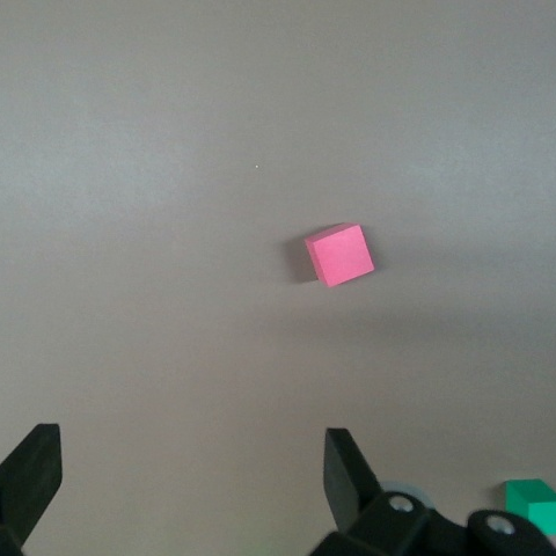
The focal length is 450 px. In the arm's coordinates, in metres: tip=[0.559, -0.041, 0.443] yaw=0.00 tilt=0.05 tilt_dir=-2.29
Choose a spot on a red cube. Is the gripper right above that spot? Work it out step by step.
Red cube: pixel (338, 256)
Spot straight below the gripper: (225, 287)
Error right in the picture: about 0.138 m
Error up in the picture: about 0.043 m
Picture right, in the arm's axes = (cos(yaw), sin(yaw)) = (cos(0.00), sin(0.00)) = (1.000, 0.000)
Picture up, in the arm's axes = (-sin(yaw), cos(yaw)) = (0.000, 1.000)
Move = error right * picture right + error up * picture up = 0.138 * (1.000, 0.000) + 0.043 * (0.000, 1.000) = (0.138, 0.043) m
Goal = tip + move = (0.559, -0.041) + (0.138, 0.043) = (0.697, 0.002) m
Length of the move = sqrt(0.138^2 + 0.043^2) = 0.145 m
Lined up (within 0.02 m)? 0.145 >= 0.02, so no
